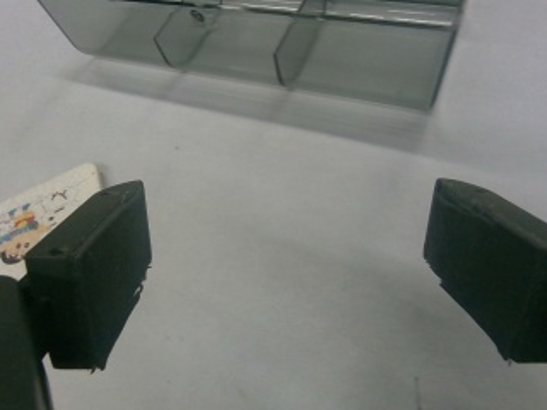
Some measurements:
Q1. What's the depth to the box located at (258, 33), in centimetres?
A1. About 13.5 cm.

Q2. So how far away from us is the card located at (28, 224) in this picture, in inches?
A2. 5.9 in.

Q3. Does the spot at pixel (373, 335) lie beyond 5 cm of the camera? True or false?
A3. true

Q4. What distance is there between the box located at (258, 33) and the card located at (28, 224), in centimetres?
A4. My estimate is 12.0 cm.

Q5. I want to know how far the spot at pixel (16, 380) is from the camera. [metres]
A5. The depth is 0.046 m.

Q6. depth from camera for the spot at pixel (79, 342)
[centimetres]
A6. Roughly 6.6 cm from the viewpoint.

